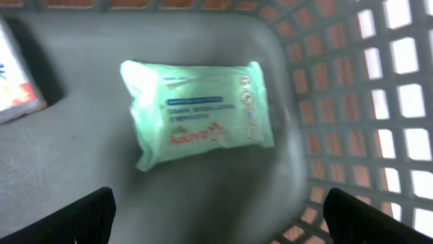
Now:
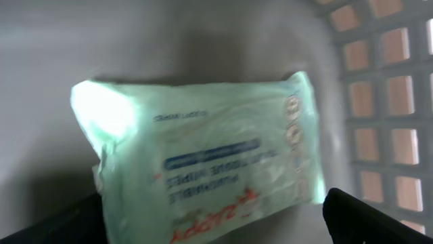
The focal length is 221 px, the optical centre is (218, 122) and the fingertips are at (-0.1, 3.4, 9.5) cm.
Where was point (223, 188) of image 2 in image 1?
[200, 120]
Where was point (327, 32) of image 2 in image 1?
[275, 37]
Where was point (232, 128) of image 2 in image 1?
[205, 88]
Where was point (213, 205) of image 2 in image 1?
[194, 128]
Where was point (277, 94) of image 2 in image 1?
[234, 72]
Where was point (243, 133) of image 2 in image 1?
[212, 92]
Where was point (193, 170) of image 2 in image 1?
[182, 107]
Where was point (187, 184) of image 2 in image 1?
[179, 114]
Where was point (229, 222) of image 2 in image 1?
[203, 140]
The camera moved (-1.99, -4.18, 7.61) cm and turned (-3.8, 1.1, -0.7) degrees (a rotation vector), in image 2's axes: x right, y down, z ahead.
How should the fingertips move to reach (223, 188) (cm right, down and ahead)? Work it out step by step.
In image 1: (200, 120)
Lens distortion: small
Without the rotation = (200, 120) rotated by (3.8, -1.1, 0.7) degrees = (196, 105)
Disparity in y = 105 - 188 = -83 px
Pixels from centre = 105 - 122 = -17 px
Depth = (focal length × move down - pixels from centre × move ahead) / disparity = (221 × (-4.18) - (-17) × 7.61) / (-83) = (-923.78 - (-129.37)) / (-83) = -794.41 / (-83) = 9.6 cm
Right of the camera = (x - centre x) × depth / focal length = (223 - 218) × 9.6 / 221 = 0.2 cm
Down from the camera = (y - centre y) × depth / focal length = (188 - 122) × 9.6 / 221 = 2.9 cm
From the fingertips = (right, down, depth) - fingertips = (0.2, 2.9, 9.6) - (-0.1, 3.4, 9.5) = (0.3, -0.5, 0.1) cm
Between the fingers? yes
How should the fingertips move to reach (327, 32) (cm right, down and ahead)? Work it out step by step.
In image 1: (275, 37)
Lens distortion: small
Without the rotation = (275, 37) rotated by (3.8, -1.1, 0.7) degrees = (273, 21)
Disparity in x = 273 - 327 = -54 px
Pixels from centre = 273 - 218 = 55 px
Depth = (focal length × move right - pixels from centre × move ahead) / disparity = (221 × (-1.99) - 55 × 7.61) / (-54) = (-439.79 - 418.55) / (-54) = -858.34 / (-54) = 15.9 cm
Right of the camera = (x - centre x) × depth / focal length = (327 - 218) × 15.9 / 221 = 7.8 cm
Down from the camera = (y - centre y) × depth / focal length = (32 - 122) × 15.9 / 221 = -6.5 cm
From the fingertips = (right, down, depth) - fingertips = (7.8, -6.5, 15.9) - (-0.1, 3.4, 9.5) = (7.9, -9.9, 6.4) cm
Between the fingers? no
